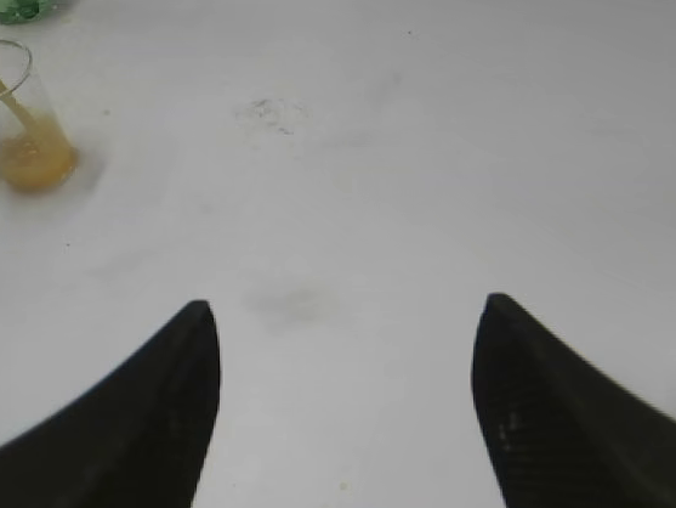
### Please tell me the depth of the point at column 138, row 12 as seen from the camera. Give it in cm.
Approx. 57.6 cm

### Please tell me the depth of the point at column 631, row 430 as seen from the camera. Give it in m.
Approx. 0.076 m

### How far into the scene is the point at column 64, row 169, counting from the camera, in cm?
Approx. 45.8 cm

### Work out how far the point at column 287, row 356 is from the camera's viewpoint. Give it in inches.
Approx. 14.4 in

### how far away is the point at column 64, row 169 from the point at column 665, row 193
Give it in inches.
Approx. 17.3 in

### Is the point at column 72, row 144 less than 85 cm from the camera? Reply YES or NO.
YES

